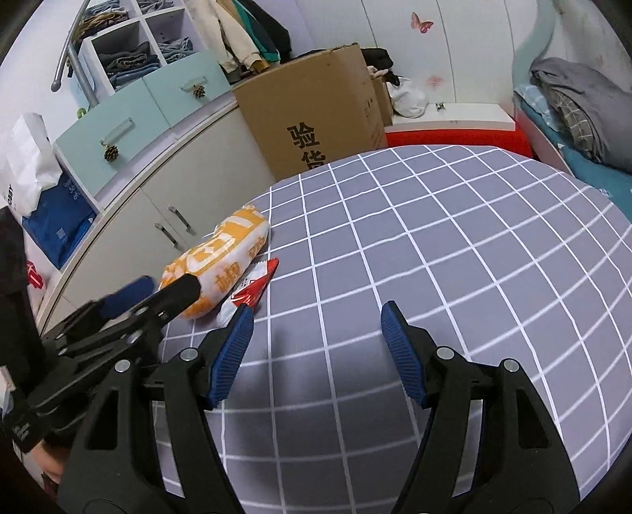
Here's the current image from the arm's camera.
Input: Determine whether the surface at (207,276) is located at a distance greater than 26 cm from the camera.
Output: no
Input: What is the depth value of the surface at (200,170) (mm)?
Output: 727 mm from the camera.
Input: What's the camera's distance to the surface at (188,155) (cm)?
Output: Somewhere near 67.5 cm.
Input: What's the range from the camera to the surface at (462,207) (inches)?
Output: The depth is 6.7 in.
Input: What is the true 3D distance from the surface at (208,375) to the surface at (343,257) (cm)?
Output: Somewhere around 13.2 cm.
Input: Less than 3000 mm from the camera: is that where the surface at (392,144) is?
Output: yes
